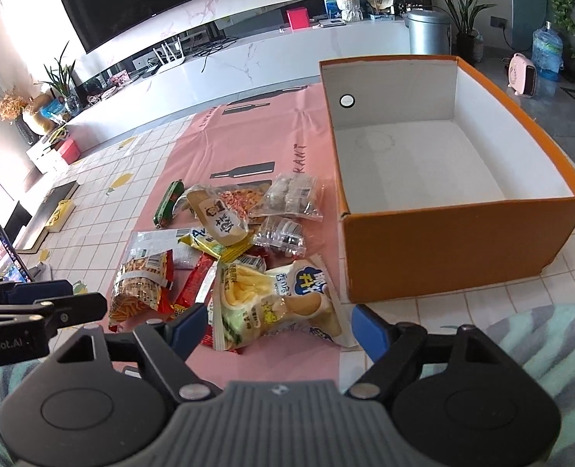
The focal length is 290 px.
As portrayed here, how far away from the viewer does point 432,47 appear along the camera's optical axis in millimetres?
1217

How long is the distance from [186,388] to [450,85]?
0.479 m

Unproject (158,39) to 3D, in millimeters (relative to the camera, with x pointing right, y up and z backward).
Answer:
(-865, 1327, -1504)

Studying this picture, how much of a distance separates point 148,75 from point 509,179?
2012mm

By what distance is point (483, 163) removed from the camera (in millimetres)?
323

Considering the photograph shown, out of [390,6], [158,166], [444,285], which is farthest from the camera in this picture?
[390,6]

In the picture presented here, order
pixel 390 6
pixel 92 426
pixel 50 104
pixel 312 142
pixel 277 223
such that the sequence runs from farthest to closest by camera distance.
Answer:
pixel 50 104
pixel 390 6
pixel 312 142
pixel 277 223
pixel 92 426

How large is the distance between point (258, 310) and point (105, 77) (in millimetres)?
2401

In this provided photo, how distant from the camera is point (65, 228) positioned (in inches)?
18.06

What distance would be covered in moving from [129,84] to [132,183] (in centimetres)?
164.2

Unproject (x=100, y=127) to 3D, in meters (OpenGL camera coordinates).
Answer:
(-1.374, 0.792, -1.717)

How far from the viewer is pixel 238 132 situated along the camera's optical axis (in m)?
0.488

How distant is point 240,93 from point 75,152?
1.415 metres

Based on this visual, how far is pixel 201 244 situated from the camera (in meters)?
0.293

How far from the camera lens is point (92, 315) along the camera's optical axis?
0.141 metres

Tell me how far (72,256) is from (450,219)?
0.527m

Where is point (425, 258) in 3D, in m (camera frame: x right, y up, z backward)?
(0.102, -0.018, -0.196)

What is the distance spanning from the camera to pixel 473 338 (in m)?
0.074

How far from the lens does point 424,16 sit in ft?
3.605

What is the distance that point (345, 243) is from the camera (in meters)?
0.186

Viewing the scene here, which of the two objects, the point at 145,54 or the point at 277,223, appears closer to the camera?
the point at 277,223

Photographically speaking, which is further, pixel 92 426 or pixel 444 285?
pixel 444 285

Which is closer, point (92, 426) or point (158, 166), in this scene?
point (92, 426)
